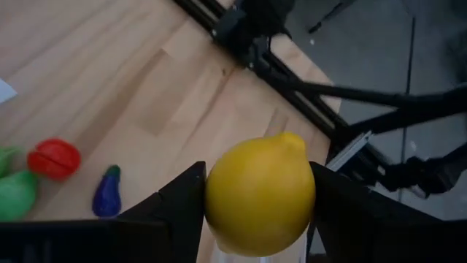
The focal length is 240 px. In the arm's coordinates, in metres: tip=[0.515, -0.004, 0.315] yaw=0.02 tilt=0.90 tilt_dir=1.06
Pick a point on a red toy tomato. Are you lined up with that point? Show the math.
Red toy tomato: at (55, 158)
Going straight down, the gripper lands at: (257, 174)
Gap right in the image ≈ -0.107 m
Gap up in the image ≈ 0.056 m
Image right, in the arm's axes = (cos(yaw), sin(yaw)) = (cos(0.02), sin(0.02)) = (1.000, 0.020)
Image up, in the arm's axes = (-sin(yaw), cos(yaw)) = (-0.020, 1.000)
Move = gap right × image right + gap up × image up = -0.107 × (1.000, 0.020) + 0.056 × (-0.020, 1.000) = (-0.108, 0.054) m
Goal = tip + move = (0.515, -0.004) + (-0.108, 0.054) = (0.407, 0.050) m
Length of the move = √((-0.108)² + 0.054²) = 0.121 m
Lined up (within 0.02 m)? 0.121 ≥ 0.02, so no
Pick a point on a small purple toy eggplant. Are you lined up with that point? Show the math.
Small purple toy eggplant: at (106, 202)
Going straight down, the gripper lands at: (257, 174)
Gap right in the image ≈ -0.040 m
Gap up in the image ≈ 0.011 m (measured parallel to the ground, though from here the point appears below the landing spot)
Image right, in the arm's axes = (cos(yaw), sin(yaw)) = (cos(0.02), sin(0.02)) = (1.000, 0.020)
Image up, in the arm's axes = (-sin(yaw), cos(yaw)) = (-0.020, 1.000)
Move = gap right × image right + gap up × image up = -0.040 × (1.000, 0.020) + 0.011 × (-0.020, 1.000) = (-0.040, 0.010) m
Goal = tip + move = (0.515, -0.004) + (-0.040, 0.010) = (0.475, 0.006) m
Length of the move = √((-0.040)² + 0.010²) = 0.041 m
Lined up (within 0.02 m)? 0.041 ≥ 0.02, so no
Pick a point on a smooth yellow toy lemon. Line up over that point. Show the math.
Smooth yellow toy lemon: at (260, 196)
Going straight down, the gripper lands at: (257, 174)
Gap right in the image ≈ -0.013 m
Gap up in the image ≈ -0.014 m
Image right, in the arm's axes = (cos(yaw), sin(yaw)) = (cos(0.02), sin(0.02)) = (1.000, 0.020)
Image up, in the arm's axes = (-sin(yaw), cos(yaw)) = (-0.020, 1.000)
Move = gap right × image right + gap up × image up = -0.013 × (1.000, 0.020) + (-0.014) × (-0.020, 1.000) = (-0.013, -0.014) m
Goal = tip + move = (0.515, -0.004) + (-0.013, -0.014) = (0.502, -0.018) m
Length of the move = √((-0.013)² + (-0.014)²) = 0.019 m
Lined up to begin with (within 0.02 m)? 0.019 < 0.02, so yes
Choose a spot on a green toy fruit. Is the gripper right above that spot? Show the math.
Green toy fruit: at (16, 195)
Going straight down, the gripper lands at: (257, 174)
Gap right in the image ≈ -0.133 m
Gap up in the image ≈ 0.013 m (measured parallel to the ground, though from here the point appears below the landing spot)
Image right, in the arm's axes = (cos(yaw), sin(yaw)) = (cos(0.02), sin(0.02)) = (1.000, 0.020)
Image up, in the arm's axes = (-sin(yaw), cos(yaw)) = (-0.020, 1.000)
Move = gap right × image right + gap up × image up = -0.133 × (1.000, 0.020) + 0.013 × (-0.020, 1.000) = (-0.133, 0.010) m
Goal = tip + move = (0.515, -0.004) + (-0.133, 0.010) = (0.382, 0.006) m
Length of the move = √((-0.133)² + 0.010²) = 0.133 m
Lined up (within 0.02 m)? 0.133 ≥ 0.02, so no
